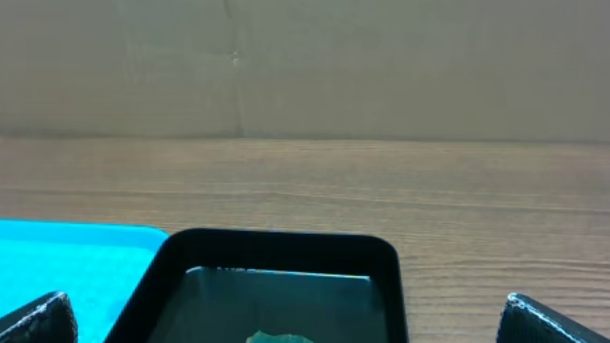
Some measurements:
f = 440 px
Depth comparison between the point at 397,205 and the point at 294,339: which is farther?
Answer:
the point at 397,205
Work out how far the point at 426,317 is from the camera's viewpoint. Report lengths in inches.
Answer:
13.5 in
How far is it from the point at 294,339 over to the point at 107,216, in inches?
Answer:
11.3 in
